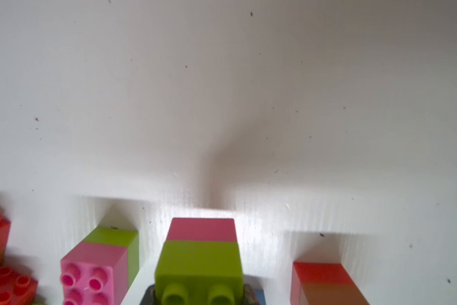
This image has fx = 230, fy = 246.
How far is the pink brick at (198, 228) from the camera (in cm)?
11.0
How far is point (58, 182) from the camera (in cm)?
15.7
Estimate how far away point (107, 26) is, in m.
0.133
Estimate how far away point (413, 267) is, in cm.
14.9
